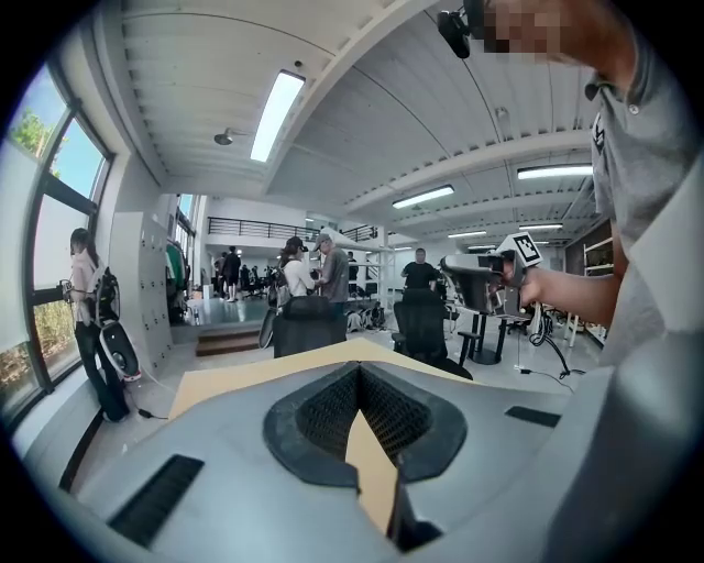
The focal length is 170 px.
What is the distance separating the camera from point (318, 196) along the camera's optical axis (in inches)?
138.29

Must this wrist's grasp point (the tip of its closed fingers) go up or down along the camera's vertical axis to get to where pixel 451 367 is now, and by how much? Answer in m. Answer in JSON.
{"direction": "down", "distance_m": 0.715}

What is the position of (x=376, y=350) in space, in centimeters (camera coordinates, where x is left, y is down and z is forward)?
(-12.5, 42.5, 93.9)

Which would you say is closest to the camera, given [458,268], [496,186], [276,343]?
[458,268]

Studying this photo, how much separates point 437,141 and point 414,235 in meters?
3.75

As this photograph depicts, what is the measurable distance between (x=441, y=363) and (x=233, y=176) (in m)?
4.12

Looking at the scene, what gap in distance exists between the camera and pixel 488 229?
4603 millimetres

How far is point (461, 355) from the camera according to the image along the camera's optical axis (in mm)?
1218

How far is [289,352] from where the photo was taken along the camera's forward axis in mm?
1021

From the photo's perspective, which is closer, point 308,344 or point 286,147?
point 308,344

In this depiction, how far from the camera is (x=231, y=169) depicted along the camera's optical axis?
2.13 metres

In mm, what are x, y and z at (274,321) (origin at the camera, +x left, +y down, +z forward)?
(587, 311, 1114)

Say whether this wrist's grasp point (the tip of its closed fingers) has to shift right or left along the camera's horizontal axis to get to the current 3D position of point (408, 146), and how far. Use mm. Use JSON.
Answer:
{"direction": "right", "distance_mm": 727}

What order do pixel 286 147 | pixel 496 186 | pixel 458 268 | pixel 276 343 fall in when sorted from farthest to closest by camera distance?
1. pixel 496 186
2. pixel 286 147
3. pixel 276 343
4. pixel 458 268

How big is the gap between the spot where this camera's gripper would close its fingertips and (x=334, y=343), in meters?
1.07

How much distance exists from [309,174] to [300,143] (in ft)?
2.59

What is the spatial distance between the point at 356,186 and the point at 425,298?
261.2 centimetres

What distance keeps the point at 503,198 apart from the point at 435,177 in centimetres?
216.5

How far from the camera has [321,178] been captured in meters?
2.79

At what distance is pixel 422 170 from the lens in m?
2.39

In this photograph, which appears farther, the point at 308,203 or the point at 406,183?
the point at 308,203

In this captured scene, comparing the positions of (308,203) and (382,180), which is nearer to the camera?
(382,180)

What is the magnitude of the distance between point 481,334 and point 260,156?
4.03m

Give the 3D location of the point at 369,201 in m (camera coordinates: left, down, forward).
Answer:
(-0.293, -1.696, 3.462)

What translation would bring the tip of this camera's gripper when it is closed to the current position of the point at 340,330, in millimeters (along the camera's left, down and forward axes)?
(114, 309, 1022)

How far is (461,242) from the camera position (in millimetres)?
5200

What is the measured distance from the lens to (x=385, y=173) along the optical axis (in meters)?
2.62
